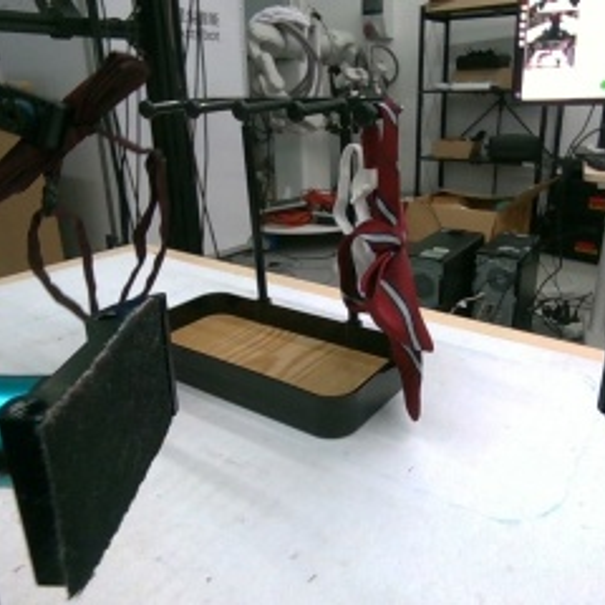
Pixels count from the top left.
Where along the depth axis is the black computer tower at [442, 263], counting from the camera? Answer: 1.637 metres.
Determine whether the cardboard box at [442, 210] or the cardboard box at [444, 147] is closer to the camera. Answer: The cardboard box at [442, 210].
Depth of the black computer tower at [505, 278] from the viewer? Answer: 1.736 metres.
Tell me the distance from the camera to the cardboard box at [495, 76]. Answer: 2.893 metres.
